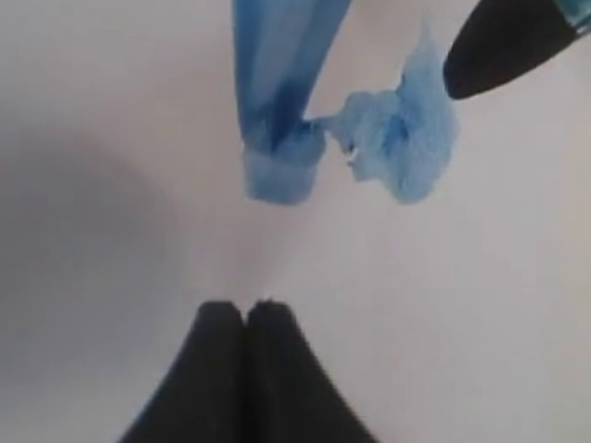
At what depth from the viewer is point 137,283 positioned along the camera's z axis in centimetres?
13.3

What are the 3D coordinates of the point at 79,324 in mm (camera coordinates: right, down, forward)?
(-32, 15, 126)

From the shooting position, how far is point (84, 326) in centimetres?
12.6

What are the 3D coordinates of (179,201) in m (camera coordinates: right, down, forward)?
(-0.019, -0.003, 0.139)

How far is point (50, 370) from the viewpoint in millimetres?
122

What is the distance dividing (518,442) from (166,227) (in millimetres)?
110

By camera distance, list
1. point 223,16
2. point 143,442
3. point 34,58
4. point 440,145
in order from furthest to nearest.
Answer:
point 440,145 → point 223,16 → point 34,58 → point 143,442

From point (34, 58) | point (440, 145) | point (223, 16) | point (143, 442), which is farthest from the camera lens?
point (440, 145)

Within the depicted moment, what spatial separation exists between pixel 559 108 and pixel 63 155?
0.483 feet

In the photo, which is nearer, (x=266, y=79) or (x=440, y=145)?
(x=266, y=79)

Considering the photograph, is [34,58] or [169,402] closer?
[169,402]

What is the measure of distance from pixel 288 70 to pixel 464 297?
6.9 cm

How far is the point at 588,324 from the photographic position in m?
0.230

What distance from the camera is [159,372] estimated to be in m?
0.135

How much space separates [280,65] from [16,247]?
0.062m

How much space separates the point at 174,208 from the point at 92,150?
0.018 m

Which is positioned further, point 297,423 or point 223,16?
point 223,16

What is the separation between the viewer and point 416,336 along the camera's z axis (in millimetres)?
181

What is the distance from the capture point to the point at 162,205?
0.137m

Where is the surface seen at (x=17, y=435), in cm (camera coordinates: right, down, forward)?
(-3.9, 3.0, 11.9)

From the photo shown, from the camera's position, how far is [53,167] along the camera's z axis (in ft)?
0.405

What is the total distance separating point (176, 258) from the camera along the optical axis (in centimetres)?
13.8

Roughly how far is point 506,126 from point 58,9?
0.121 m
